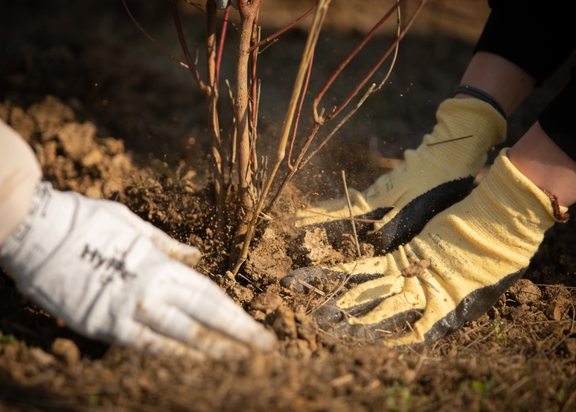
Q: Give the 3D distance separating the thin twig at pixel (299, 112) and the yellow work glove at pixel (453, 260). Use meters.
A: 0.192 meters
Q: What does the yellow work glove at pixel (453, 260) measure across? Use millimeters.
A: 89 millimeters
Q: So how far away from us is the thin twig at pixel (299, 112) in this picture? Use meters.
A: 0.460 meters
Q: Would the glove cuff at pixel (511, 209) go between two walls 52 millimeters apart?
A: no
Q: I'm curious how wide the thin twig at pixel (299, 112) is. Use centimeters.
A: 0.4 centimeters
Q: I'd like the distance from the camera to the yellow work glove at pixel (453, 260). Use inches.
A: 19.4 inches
